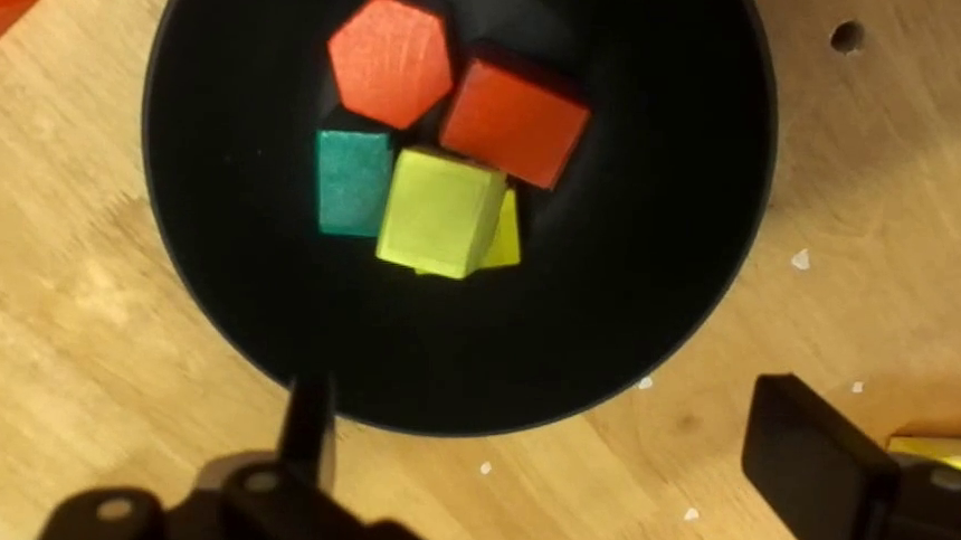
### Could a parallel gripper set to 11 millimeters close around the green block at x=354, y=185? Yes or no?
no

### The green block at x=354, y=185, length end to end? No need to be exact. Use a full sentence.
The estimated length of the green block at x=354, y=185 is 33 millimeters.

### Please report the distance between the lens and the pale yellow-green block at x=437, y=214. No need to be exact. Use a full sentence.
The pale yellow-green block at x=437, y=214 sits 254 millimeters from the camera.

